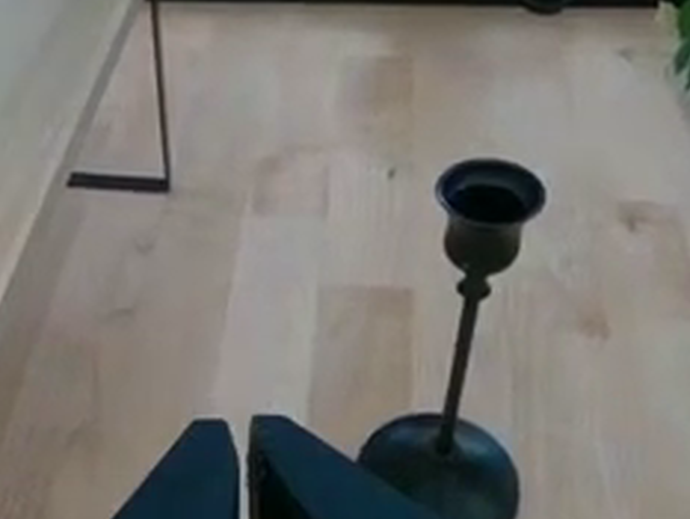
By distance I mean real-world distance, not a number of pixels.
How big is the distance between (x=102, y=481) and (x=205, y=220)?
7.07 inches

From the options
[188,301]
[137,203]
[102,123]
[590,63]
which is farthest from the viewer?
[590,63]

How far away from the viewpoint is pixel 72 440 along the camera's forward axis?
0.437 m

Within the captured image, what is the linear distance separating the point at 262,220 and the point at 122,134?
0.400 ft

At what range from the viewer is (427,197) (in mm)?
573

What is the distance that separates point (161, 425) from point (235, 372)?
48 mm

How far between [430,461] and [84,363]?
0.176m

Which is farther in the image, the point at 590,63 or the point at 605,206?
the point at 590,63

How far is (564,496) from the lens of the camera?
0.436 metres

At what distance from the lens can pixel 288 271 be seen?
0.525 m

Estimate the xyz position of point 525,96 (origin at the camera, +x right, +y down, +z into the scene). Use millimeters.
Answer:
(109, -103, 647)

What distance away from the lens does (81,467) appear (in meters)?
0.427

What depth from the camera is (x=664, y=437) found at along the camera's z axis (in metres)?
0.462

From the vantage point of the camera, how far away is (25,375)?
0.463m

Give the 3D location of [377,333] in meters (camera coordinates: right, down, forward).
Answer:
(0.013, 0.038, 0.497)

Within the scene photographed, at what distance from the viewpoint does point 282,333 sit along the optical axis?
49.3 centimetres

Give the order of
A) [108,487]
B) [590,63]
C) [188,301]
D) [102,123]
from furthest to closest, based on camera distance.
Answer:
[590,63] → [102,123] → [188,301] → [108,487]

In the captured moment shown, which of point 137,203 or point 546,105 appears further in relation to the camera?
point 546,105

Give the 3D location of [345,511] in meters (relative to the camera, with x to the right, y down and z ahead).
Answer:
(0.000, 0.021, 0.081)

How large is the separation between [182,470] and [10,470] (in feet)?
1.215

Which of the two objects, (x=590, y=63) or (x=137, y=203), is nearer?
(x=137, y=203)

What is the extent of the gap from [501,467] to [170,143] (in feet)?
0.961

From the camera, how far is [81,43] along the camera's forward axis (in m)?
0.414
